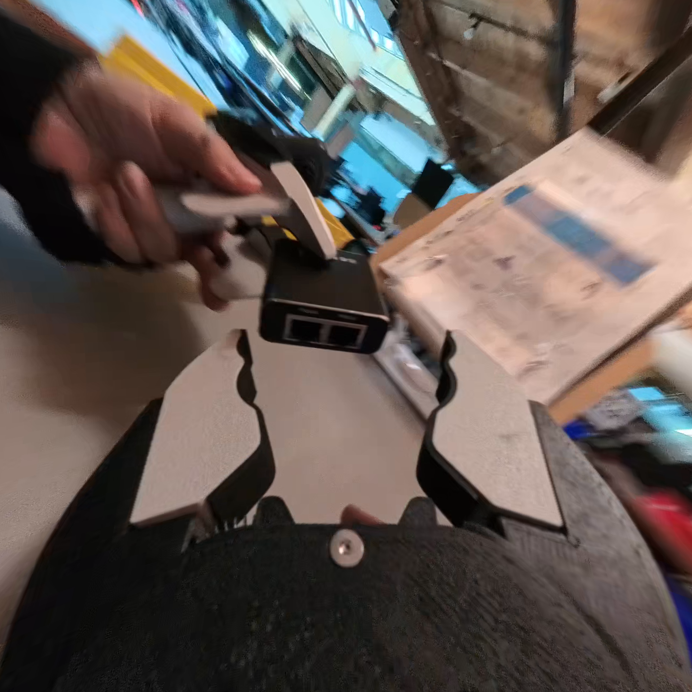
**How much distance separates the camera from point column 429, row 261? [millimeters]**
436 millimeters or so.

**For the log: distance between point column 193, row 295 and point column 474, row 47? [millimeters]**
I'd say 6427 millimeters.

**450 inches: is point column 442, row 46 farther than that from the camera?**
no

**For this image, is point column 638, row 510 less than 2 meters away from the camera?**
yes

